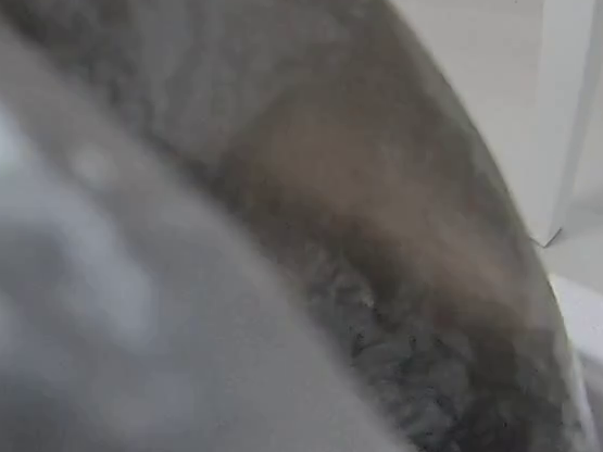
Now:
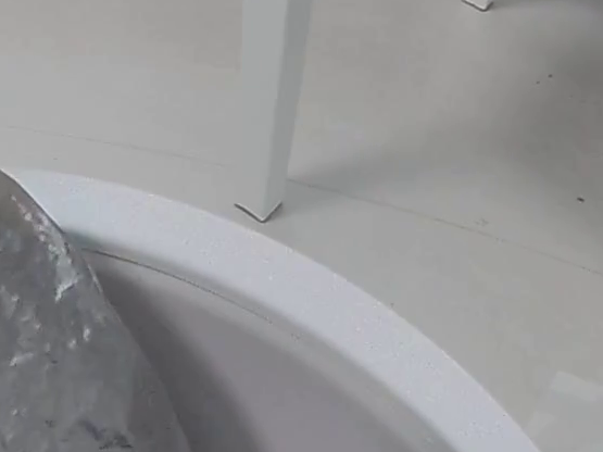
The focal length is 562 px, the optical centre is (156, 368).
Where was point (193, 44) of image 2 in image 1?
[451, 66]
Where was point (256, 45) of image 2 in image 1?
[553, 70]
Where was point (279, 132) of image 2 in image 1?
[570, 156]
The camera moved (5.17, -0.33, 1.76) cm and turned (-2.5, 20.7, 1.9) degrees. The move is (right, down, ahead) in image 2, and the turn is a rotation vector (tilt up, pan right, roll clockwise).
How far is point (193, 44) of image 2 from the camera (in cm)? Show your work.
Same point in image 1: (451, 66)
Lens distortion: too large to triangulate
Depth by eye ≈ 45.0 cm
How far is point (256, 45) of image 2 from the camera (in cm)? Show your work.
Same point in image 1: (553, 70)
Lens distortion: too large to triangulate
Depth by eye ≈ 25.4 cm
